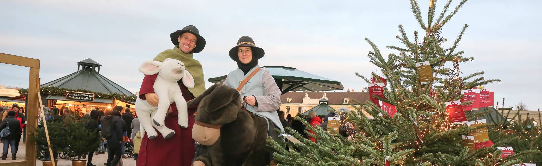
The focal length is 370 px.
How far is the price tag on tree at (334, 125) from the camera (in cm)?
368.0
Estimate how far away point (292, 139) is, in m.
2.90
